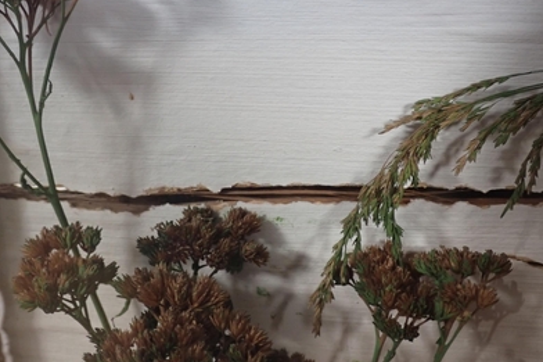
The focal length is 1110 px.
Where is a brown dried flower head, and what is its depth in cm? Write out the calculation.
Pixel: (61, 269)
Edge pixels: (17, 298), (99, 239)
Size in pixels = √((99 − 17)² + (298 − 239)²) = 101 px
Physical size ≈ 3.9 cm
Distance from the camera = focal length × physical size ÷ size in pixels = 1110 × 3.9 ÷ 101 = 42.9 cm
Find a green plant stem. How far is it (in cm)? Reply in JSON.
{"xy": [43, 149], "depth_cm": 43.8}
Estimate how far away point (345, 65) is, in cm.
43.1
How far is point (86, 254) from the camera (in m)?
0.436
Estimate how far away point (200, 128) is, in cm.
43.7
